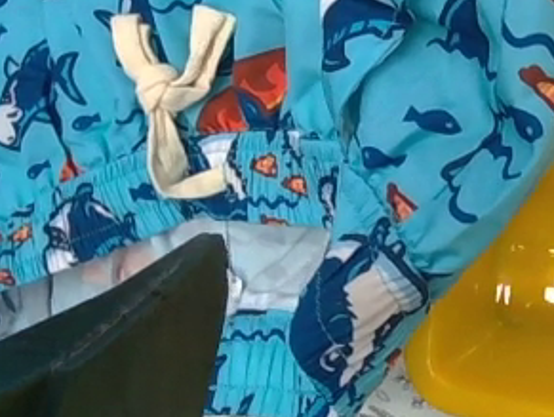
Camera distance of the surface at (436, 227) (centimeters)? Estimated at 19.2 cm.
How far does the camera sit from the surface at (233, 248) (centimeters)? Approximately 36.2 cm.
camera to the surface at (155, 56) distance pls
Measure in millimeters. About 331 mm from the camera.
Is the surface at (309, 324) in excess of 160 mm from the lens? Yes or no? yes
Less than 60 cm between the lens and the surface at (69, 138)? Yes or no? yes
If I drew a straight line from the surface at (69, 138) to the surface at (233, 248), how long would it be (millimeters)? Close to 96 mm.
